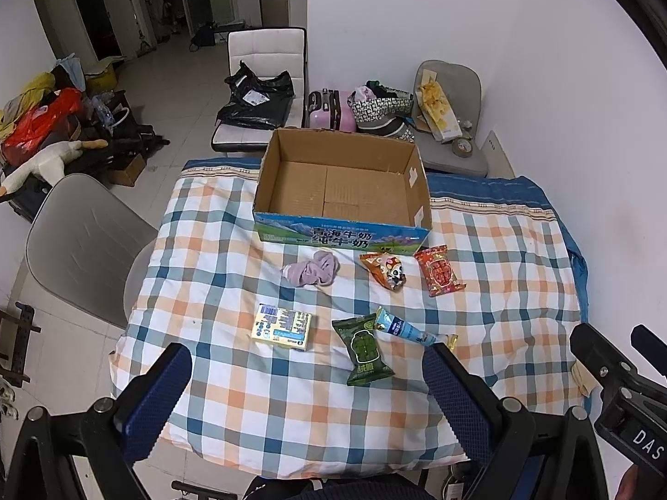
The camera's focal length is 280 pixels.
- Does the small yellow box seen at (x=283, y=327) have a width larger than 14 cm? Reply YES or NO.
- NO
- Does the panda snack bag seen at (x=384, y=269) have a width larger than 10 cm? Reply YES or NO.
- NO
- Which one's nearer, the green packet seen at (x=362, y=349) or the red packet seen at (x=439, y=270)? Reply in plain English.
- Looks like the green packet.
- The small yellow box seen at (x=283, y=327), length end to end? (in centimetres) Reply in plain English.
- It's 9.2 cm long.
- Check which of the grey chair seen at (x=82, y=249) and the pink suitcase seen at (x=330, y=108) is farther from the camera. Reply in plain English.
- The pink suitcase sits farther back.
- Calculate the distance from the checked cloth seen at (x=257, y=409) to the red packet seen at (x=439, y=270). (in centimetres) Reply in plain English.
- approx 43.1 cm
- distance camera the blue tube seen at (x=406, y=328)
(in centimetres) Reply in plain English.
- Roughly 47.6 cm.
